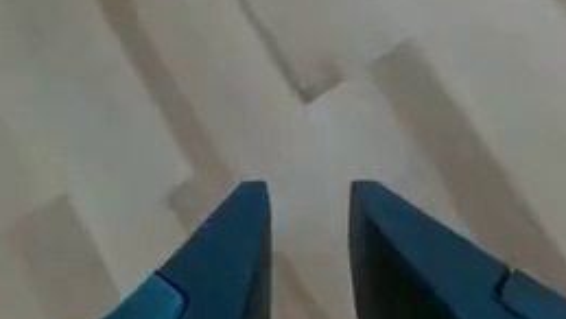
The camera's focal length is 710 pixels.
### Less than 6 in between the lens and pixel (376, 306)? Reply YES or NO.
YES

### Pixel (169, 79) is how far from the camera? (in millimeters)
249 mm

